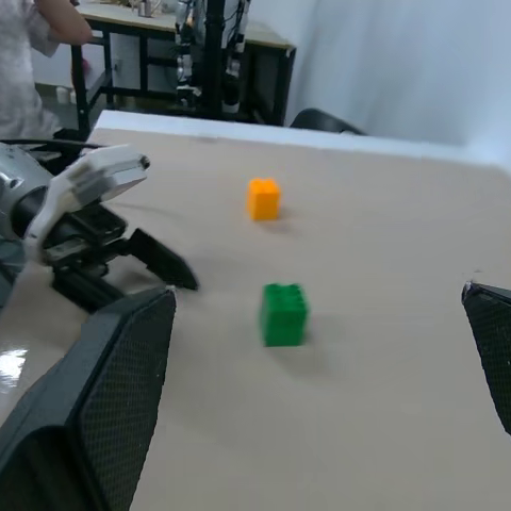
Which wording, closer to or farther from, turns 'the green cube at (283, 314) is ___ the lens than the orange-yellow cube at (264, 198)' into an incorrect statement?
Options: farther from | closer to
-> farther from
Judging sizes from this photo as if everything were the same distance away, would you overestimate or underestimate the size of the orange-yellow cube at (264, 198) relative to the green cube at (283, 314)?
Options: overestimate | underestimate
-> underestimate
